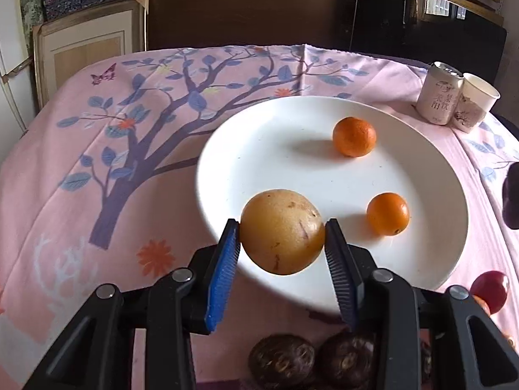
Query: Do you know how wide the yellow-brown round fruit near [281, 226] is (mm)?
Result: 41 mm
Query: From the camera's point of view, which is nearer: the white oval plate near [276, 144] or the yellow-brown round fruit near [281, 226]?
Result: the yellow-brown round fruit
